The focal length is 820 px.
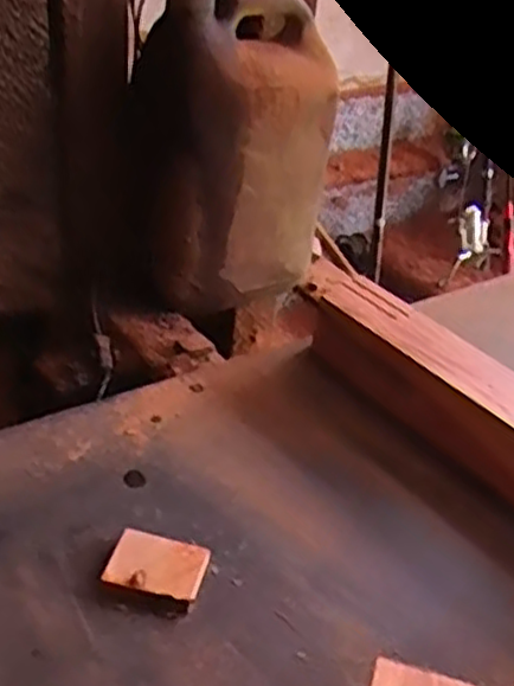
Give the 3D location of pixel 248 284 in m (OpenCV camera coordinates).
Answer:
(-0.009, -0.058, 0.826)

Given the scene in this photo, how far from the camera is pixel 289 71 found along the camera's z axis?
0.749 metres

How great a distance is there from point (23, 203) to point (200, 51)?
21.4 centimetres

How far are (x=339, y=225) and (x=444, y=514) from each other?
135.8 cm

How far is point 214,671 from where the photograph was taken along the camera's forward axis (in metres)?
0.434

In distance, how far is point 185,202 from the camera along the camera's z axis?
757 mm

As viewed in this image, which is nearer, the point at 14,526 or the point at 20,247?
the point at 14,526

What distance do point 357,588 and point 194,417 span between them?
0.186 metres

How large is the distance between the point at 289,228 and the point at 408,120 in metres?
1.206

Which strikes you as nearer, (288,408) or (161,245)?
(288,408)

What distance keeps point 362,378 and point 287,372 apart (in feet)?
0.205

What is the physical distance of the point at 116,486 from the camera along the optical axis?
539 millimetres

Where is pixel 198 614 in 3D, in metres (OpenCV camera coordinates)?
(-0.034, 0.157, 0.463)

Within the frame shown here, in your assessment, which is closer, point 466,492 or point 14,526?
point 14,526

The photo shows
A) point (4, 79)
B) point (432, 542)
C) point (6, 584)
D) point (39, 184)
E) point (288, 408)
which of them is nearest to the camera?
point (6, 584)

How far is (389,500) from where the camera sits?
0.560 metres

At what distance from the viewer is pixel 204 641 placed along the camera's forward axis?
449 mm

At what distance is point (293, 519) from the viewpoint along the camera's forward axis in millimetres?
535

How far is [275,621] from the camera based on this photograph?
46.3cm

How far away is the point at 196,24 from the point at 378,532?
44.5cm

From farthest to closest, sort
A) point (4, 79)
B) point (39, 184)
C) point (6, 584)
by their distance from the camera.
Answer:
point (39, 184), point (4, 79), point (6, 584)

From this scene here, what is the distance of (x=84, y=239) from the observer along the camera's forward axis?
80.0 centimetres

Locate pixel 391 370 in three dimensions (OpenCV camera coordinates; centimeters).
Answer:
(10.4, 2.1, 63.7)
